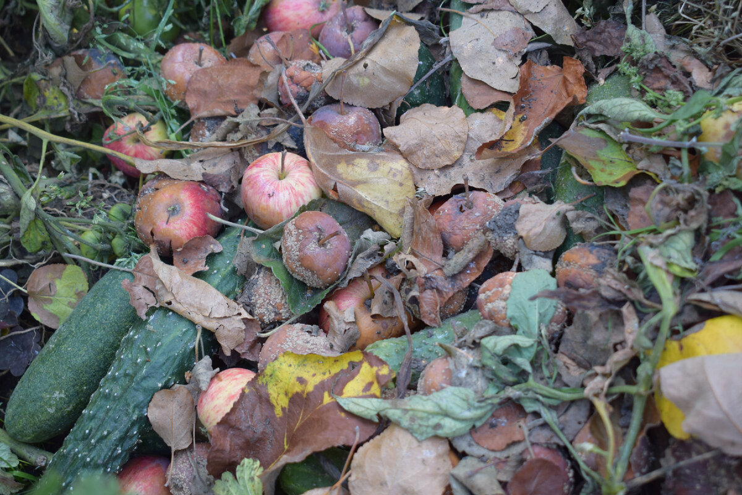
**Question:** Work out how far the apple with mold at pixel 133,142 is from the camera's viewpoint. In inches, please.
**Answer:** 19.0 inches

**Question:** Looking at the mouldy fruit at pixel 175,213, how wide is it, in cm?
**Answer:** 6.6 centimeters

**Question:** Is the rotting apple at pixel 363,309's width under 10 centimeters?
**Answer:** Yes

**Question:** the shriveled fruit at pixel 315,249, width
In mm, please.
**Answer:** 53 millimeters

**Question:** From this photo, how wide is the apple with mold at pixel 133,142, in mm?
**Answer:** 54 millimeters

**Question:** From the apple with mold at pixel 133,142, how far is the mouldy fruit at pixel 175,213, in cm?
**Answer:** 9.8 centimeters

